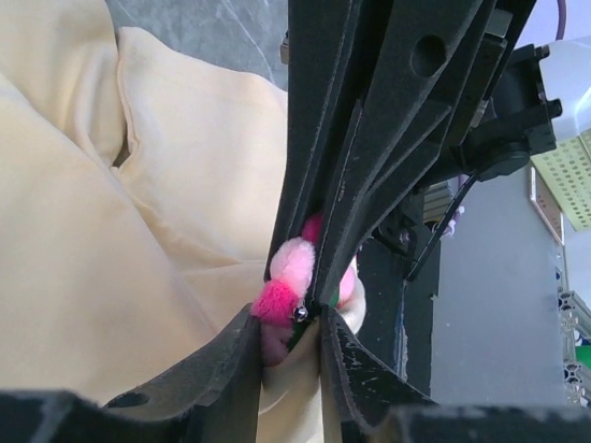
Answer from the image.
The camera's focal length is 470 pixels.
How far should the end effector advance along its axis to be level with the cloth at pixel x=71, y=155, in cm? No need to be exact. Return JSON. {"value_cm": 9}
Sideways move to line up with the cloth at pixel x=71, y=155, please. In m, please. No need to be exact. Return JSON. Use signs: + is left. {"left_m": 0.10}
